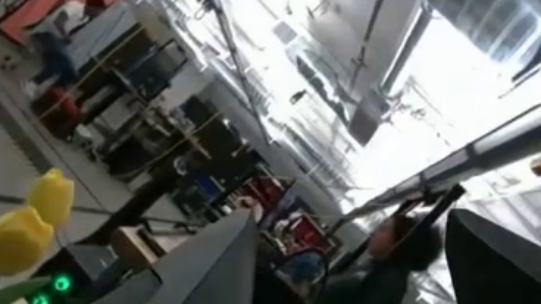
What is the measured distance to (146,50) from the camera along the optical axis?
5.352 metres

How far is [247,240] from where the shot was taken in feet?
0.305

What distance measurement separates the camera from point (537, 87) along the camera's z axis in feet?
7.358

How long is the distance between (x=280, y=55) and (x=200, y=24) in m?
0.947

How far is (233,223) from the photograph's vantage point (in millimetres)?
97

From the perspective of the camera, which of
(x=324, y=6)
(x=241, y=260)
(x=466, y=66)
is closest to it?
(x=241, y=260)

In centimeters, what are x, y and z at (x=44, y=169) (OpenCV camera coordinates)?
(-190.1, 14.9, 421.0)

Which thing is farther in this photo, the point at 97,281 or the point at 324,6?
the point at 324,6

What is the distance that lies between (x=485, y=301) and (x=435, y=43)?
11.308 ft

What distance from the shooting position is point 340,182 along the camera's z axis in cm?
533.6

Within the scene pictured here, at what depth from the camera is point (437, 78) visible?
11.574 feet

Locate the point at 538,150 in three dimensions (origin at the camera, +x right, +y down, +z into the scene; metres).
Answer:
(1.175, -0.006, 1.984)

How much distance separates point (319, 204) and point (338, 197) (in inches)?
9.09

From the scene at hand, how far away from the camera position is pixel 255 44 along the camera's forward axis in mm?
5371

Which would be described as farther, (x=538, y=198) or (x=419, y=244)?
(x=538, y=198)

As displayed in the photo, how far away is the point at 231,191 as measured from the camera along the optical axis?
17.006 ft

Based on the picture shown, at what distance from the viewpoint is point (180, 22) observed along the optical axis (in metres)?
5.383

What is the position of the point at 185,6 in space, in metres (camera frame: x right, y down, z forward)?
(-0.925, -1.615, 5.378)

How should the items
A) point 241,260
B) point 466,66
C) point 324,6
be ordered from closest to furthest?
1. point 241,260
2. point 466,66
3. point 324,6

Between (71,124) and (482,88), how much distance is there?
164.50 inches

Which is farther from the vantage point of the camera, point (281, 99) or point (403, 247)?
point (281, 99)

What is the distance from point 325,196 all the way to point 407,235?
3583 mm

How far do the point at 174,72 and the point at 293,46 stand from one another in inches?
53.11
